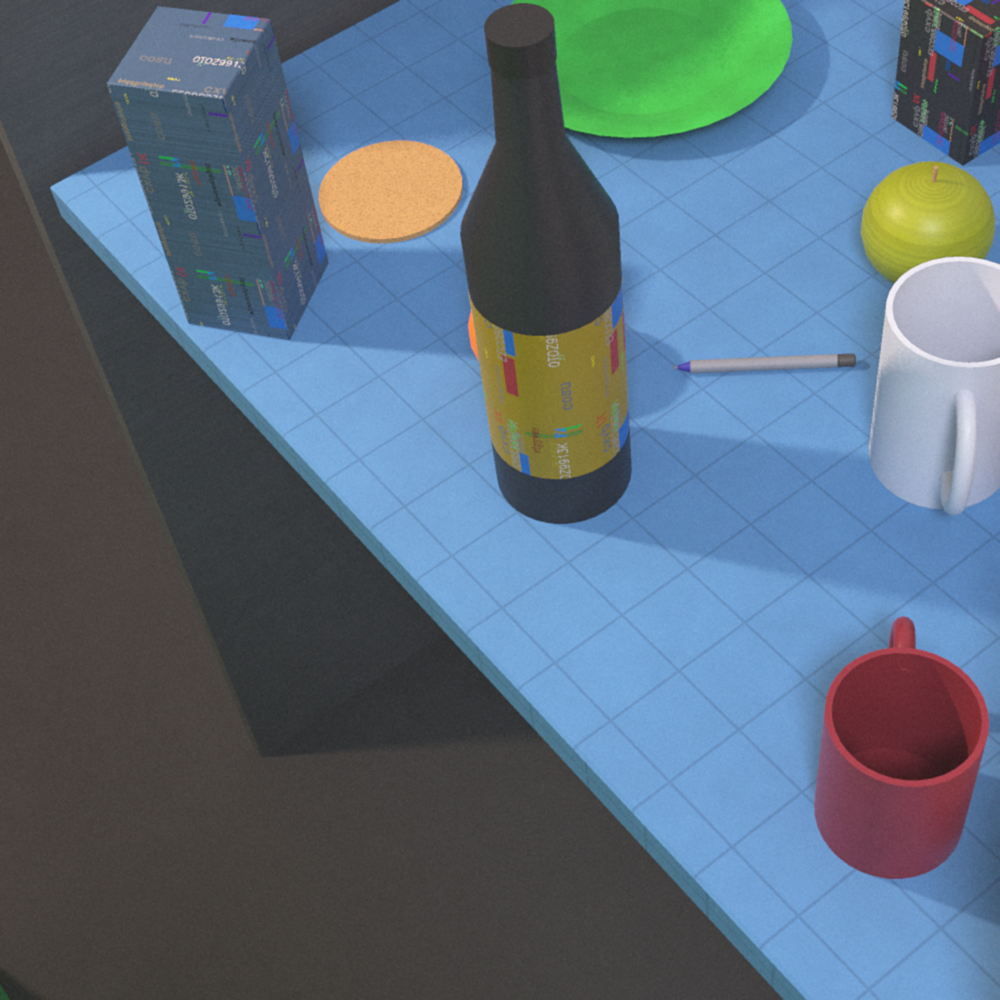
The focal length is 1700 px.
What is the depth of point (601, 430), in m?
0.882
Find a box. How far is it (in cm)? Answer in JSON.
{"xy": [222, 168], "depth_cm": 93.4}
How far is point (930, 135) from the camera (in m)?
1.086
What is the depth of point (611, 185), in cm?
109.6
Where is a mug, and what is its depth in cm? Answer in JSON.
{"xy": [939, 390], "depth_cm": 84.4}
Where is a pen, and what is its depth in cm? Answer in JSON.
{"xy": [768, 363], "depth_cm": 98.1}
